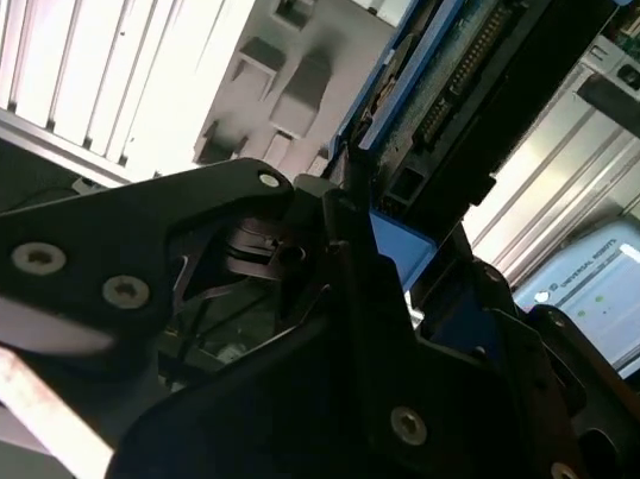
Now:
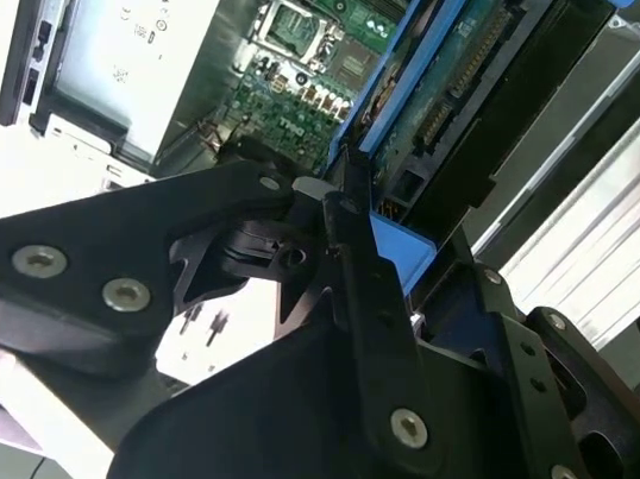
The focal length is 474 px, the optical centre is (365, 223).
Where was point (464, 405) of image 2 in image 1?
on the gripper
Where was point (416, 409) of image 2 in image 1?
on the gripper
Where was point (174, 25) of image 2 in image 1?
out of view
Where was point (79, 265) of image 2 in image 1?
on the gripper
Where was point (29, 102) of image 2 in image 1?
out of view
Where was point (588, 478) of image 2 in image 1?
on the gripper
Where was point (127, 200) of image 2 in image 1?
on the gripper
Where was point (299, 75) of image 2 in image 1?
out of view
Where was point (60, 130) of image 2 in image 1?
out of view
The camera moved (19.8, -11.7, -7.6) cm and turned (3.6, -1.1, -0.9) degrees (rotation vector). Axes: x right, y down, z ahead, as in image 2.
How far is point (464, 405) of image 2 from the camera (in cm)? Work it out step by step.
In image 1: it moves with the camera, so can't triangulate
Depth by eye: about 8.0 cm
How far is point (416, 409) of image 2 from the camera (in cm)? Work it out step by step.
In image 1: it moves with the camera, so can't triangulate
Depth by eye: about 6.7 cm
